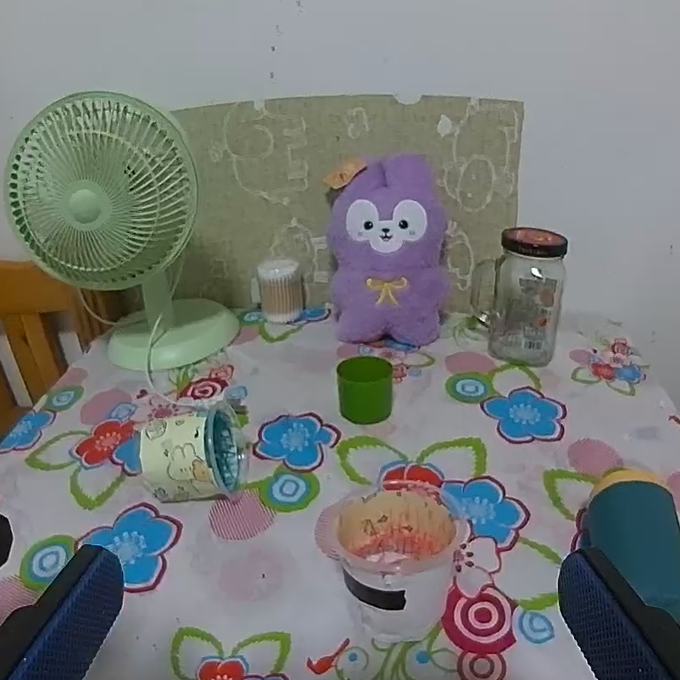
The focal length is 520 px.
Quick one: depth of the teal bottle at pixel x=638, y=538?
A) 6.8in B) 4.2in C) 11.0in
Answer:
C) 11.0in
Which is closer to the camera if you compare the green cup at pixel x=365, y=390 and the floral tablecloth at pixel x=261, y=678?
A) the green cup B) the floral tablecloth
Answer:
B) the floral tablecloth
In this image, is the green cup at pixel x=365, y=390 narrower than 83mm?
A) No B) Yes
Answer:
B) Yes
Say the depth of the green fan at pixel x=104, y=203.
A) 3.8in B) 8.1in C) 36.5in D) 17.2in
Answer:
D) 17.2in
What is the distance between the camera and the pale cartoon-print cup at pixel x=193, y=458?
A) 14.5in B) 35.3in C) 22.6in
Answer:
A) 14.5in
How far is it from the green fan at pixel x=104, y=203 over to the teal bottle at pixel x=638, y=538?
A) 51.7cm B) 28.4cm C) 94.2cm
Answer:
A) 51.7cm
